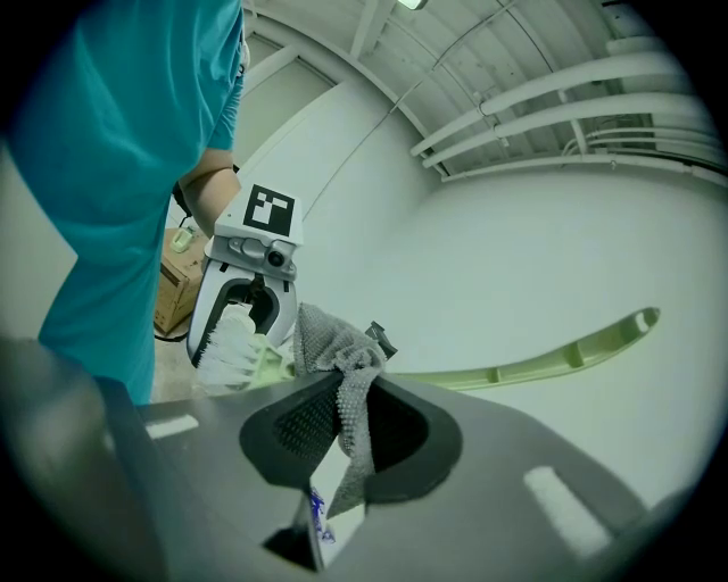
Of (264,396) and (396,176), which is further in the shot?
(396,176)

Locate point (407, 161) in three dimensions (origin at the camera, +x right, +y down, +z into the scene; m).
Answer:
(0.486, -1.313, 1.546)

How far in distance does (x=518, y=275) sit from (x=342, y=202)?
150.7cm

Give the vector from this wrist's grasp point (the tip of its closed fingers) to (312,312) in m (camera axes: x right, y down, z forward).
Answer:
(-0.027, -0.035, 0.008)

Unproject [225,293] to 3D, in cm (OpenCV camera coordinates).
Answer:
(-11.9, 0.7, 12.7)

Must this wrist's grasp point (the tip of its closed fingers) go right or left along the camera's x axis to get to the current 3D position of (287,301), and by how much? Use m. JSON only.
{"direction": "left", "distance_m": 0.072}

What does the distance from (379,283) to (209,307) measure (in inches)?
47.24

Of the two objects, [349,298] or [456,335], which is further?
[349,298]

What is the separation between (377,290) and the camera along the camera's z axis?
4.095 feet

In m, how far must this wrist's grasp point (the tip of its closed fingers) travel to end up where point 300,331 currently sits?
0.04

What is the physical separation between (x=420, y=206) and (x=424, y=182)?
0.984 feet

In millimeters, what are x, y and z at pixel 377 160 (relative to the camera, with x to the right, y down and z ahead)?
(154, -1256, 1489)

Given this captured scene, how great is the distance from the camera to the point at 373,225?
168.4 cm

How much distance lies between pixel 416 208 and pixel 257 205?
1872mm

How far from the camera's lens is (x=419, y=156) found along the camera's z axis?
1.55 metres

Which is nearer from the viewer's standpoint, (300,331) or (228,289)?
(300,331)

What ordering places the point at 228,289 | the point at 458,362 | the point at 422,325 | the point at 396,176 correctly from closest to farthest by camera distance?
the point at 228,289, the point at 458,362, the point at 422,325, the point at 396,176

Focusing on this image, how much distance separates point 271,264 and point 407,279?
0.99 metres

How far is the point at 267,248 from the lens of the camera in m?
0.15

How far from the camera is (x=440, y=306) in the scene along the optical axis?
2.449 feet

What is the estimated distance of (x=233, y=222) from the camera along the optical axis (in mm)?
125

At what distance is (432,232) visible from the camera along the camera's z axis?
118.7 centimetres

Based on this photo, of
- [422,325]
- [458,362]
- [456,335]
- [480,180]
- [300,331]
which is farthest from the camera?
[480,180]

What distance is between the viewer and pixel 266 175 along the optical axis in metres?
1.31

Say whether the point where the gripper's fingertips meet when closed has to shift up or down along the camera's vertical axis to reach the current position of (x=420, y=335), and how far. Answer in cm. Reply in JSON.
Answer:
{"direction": "down", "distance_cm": 17.0}

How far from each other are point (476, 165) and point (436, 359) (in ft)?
6.46

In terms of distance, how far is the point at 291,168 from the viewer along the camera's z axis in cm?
134.6
